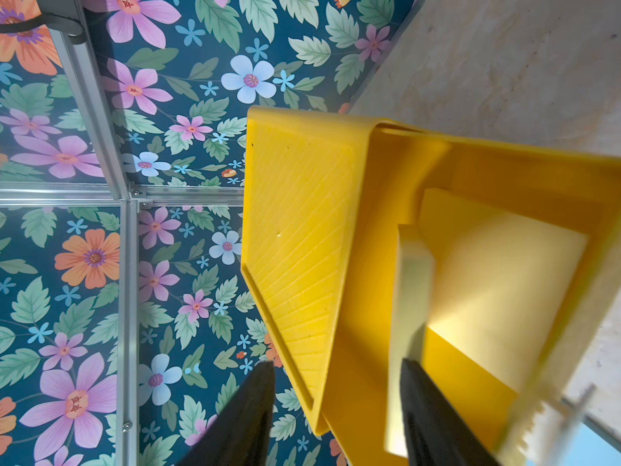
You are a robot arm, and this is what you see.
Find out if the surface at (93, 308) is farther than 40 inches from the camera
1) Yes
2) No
2
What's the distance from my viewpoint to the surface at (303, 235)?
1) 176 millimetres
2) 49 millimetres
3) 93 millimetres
1
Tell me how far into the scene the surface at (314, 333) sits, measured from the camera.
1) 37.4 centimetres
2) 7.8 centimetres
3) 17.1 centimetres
3
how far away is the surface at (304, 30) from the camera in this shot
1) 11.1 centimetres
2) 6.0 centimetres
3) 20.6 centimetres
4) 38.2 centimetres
4
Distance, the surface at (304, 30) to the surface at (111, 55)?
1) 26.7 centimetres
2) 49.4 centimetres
1
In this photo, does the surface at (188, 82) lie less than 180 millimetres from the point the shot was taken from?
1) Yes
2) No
2
